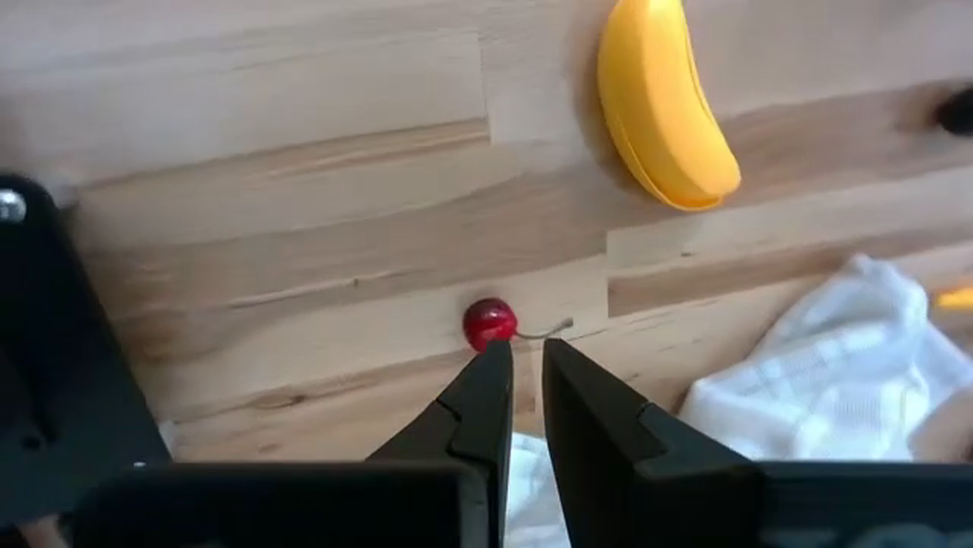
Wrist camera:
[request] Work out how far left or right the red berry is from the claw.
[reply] Left by 12 millimeters
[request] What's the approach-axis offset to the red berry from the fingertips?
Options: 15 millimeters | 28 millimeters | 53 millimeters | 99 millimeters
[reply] 99 millimeters
